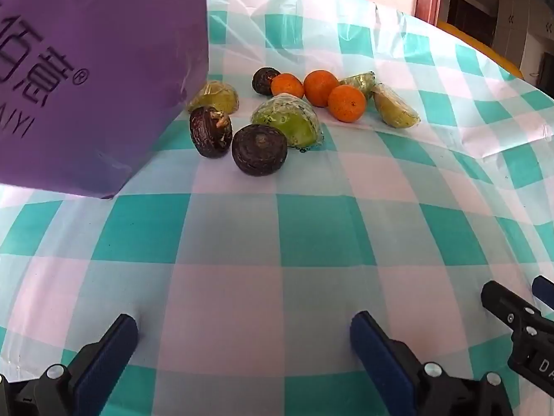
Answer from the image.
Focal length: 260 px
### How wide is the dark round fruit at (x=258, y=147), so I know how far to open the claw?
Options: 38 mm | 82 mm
38 mm

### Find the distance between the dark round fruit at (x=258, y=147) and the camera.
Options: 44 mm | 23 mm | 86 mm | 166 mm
166 mm

